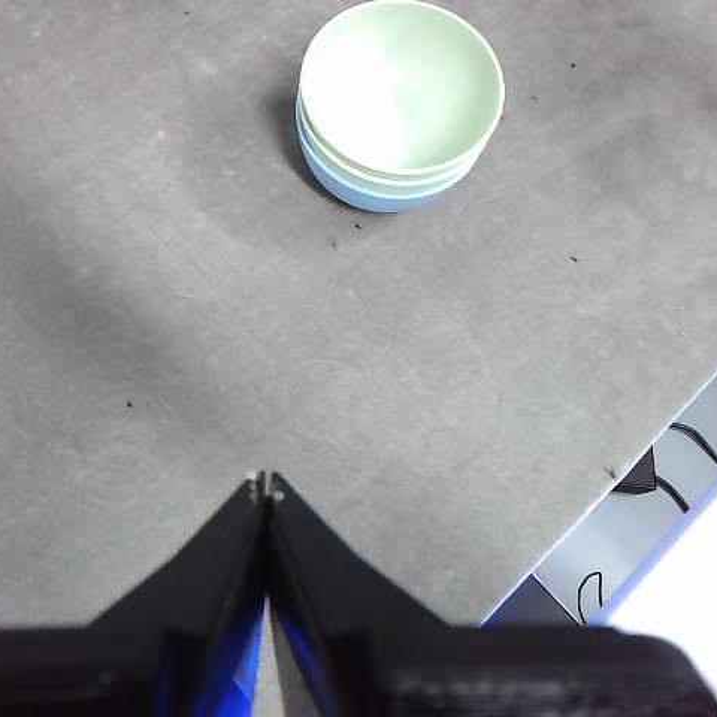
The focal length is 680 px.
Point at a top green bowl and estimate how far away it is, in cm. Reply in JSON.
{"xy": [401, 81], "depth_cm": 52.6}
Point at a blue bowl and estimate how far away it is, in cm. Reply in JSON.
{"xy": [335, 179], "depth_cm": 49.1}
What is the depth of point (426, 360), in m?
0.489
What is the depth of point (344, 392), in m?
0.476
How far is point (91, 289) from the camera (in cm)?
49.2
